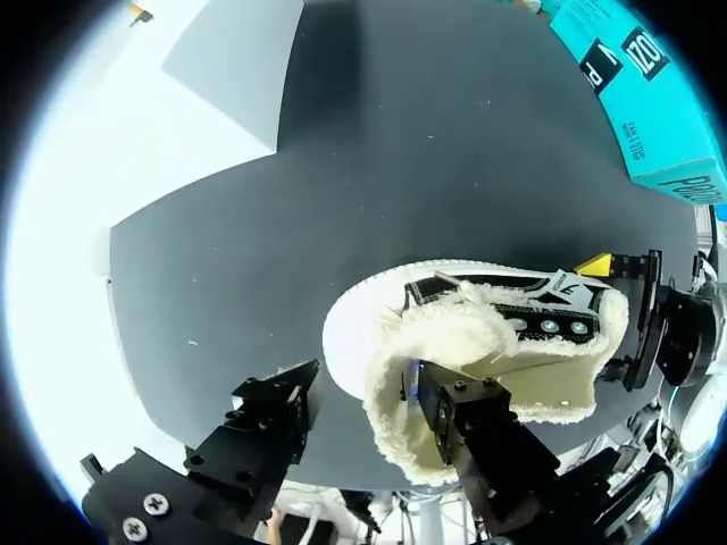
How much distance lies between point <260, 281> and point <255, 248>, point to point?
A) 0.3 centimeters
B) 0.7 centimeters
C) 2.8 centimeters
D) 1.4 centimeters
C) 2.8 centimeters
Point <260, 281> closer than point <202, 112>?
A) Yes
B) No
B) No
Can you tell how far point <524, 168> is from the camera?
A) 10.3 centimeters
B) 16.3 centimeters
C) 4.1 centimeters
D) 6.5 centimeters
B) 16.3 centimeters
What's the depth to point <539, 131>?
A) 11.0 centimeters
B) 15.6 centimeters
B) 15.6 centimeters
How far off is point <318, 143> from whoever took this picture?
A) 10.2 centimeters
B) 49.6 centimeters
C) 29.3 centimeters
D) 17.3 centimeters
D) 17.3 centimeters
Find the distance between point <255, 248> and the camera.
A) 18.5 centimeters
B) 13.2 centimeters
A) 18.5 centimeters
